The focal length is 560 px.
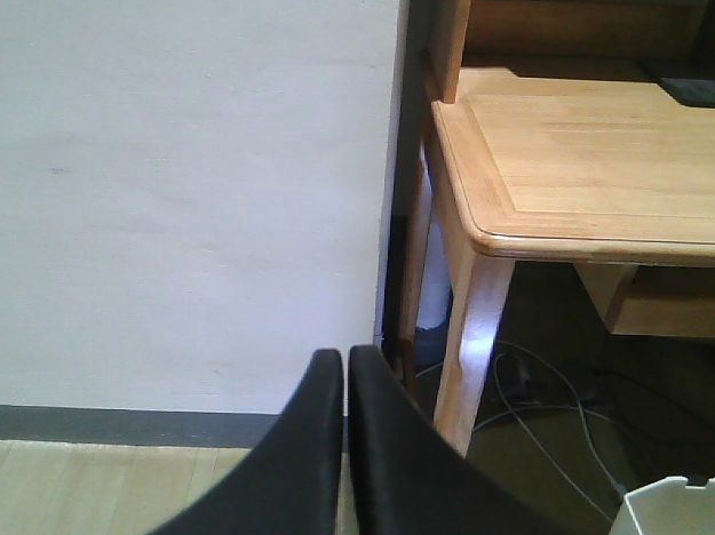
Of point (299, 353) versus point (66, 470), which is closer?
point (299, 353)

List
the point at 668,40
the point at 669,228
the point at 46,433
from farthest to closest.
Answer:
the point at 46,433
the point at 668,40
the point at 669,228

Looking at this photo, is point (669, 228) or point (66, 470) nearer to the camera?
point (669, 228)

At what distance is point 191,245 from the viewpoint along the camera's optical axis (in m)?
0.86

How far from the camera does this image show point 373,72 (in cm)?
69.5

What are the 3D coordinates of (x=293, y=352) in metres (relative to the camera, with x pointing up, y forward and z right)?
(-0.150, 1.003, -0.113)

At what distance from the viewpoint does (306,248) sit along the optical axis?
2.832 ft

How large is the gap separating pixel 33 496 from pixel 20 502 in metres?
0.02

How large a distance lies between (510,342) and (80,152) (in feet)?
3.60

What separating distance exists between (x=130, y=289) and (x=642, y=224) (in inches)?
29.26

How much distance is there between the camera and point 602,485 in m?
1.17

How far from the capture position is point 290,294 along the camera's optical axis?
36.22 inches

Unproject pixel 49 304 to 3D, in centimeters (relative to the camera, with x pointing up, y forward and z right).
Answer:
(-6.1, 94.0, -51.0)

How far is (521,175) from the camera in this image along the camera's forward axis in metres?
0.58

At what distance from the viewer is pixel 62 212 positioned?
828 mm

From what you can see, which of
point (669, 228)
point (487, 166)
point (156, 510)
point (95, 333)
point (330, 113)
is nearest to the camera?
point (669, 228)

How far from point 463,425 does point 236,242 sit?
0.42 metres

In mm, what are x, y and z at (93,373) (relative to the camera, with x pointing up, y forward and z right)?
(-192, 1039, -481)

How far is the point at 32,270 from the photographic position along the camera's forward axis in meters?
0.90

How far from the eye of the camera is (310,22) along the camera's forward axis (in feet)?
2.17

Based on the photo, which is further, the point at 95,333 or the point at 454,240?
the point at 95,333

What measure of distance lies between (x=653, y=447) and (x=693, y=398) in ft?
0.66

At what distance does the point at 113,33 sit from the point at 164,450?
2.631 ft
